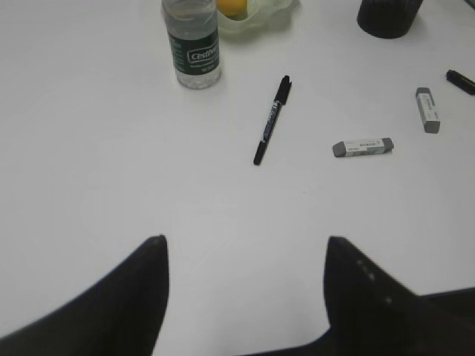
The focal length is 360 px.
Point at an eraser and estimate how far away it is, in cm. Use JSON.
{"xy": [431, 122], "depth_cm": 43.1}
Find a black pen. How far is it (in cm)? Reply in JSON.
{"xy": [284, 89], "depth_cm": 45.9}
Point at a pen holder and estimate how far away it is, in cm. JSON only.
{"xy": [387, 18], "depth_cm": 50.7}
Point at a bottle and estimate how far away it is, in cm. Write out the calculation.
Pixel: (190, 18)
Opposite edges: (170, 45), (218, 42)
Size in pixels = √((218 − 170)² + (45 − 42)²) = 48 px
True size ≈ 5.6 cm
Distance = focal length × true size / size in pixels = 360 × 5.6 / 48 = 42.0 cm
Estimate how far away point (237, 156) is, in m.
0.413
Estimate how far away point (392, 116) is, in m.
0.448
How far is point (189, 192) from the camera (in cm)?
38.6
